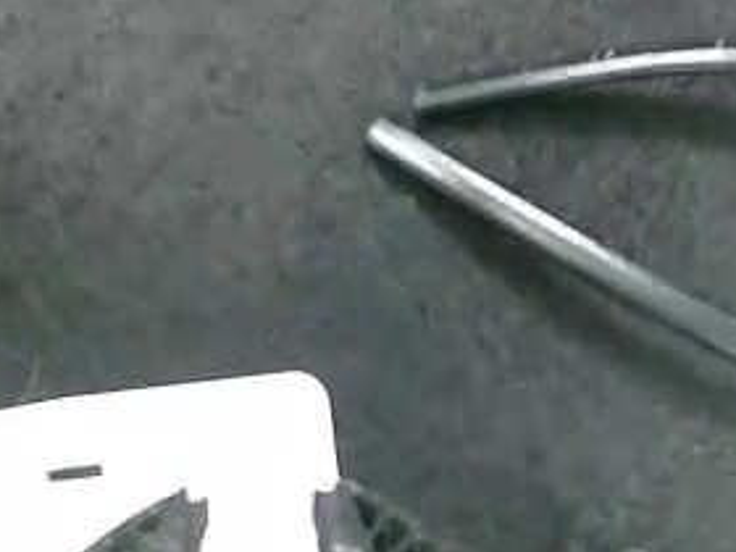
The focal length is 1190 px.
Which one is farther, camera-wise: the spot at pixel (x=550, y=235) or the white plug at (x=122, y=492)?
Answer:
The spot at pixel (x=550, y=235).
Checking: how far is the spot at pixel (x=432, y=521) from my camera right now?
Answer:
15.6 cm.
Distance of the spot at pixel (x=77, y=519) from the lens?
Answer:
13.1 cm.
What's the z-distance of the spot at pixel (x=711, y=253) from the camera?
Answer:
16.3 cm.
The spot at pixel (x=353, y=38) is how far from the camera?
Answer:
16.3 cm.
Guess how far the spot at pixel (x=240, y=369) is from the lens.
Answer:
15.6 cm.
